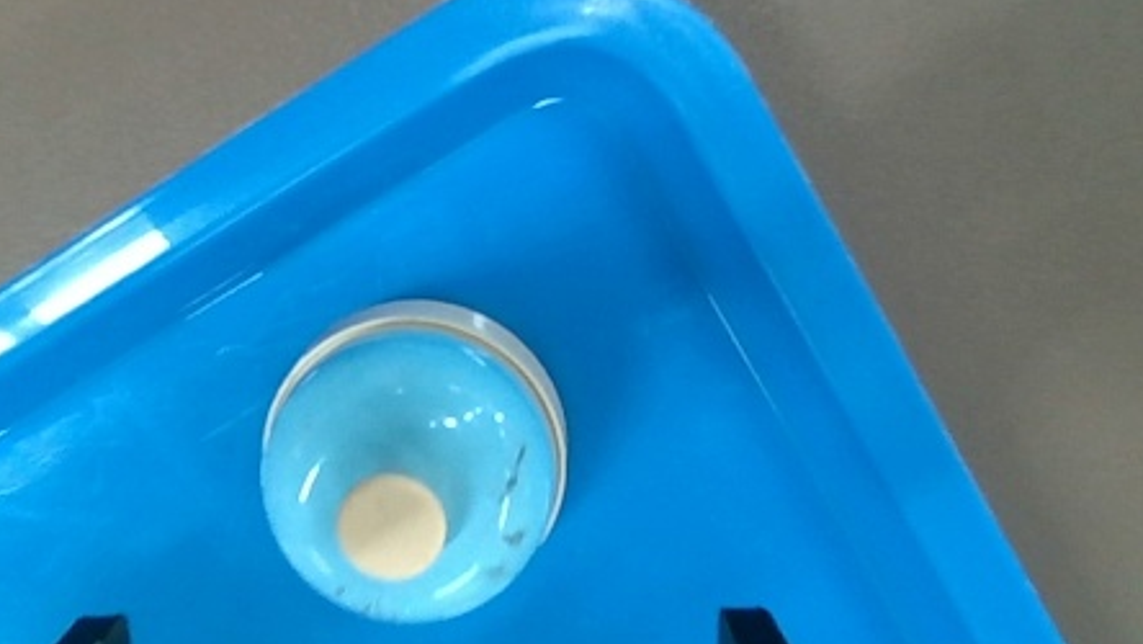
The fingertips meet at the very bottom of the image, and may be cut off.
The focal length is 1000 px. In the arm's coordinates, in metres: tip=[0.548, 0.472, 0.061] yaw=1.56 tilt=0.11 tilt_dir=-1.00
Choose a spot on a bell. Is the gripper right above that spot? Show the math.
Bell: at (415, 462)
Spot straight below the gripper: (441, 567)
Error right in the image ≈ -0.004 m
Error up in the image ≈ 0.021 m
Image right, in the arm's axes = (cos(yaw), sin(yaw)) = (cos(1.56), sin(1.56)) = (0.011, 1.000)
Image up, in the arm's axes = (-sin(yaw), cos(yaw)) = (-1.000, 0.011)
Move = error right × image right + error up × image up = -0.004 × (0.011, 1.000) + 0.021 × (-1.000, 0.011) = (-0.021, -0.004) m
New position = tip + move = (0.548, 0.472) + (-0.021, -0.004) = (0.527, 0.468) m
Length of the move = √((-0.021)² + (-0.004)²) = 0.021 m
Lined up (within 0.02 m)? 0.021 ≥ 0.02, so no
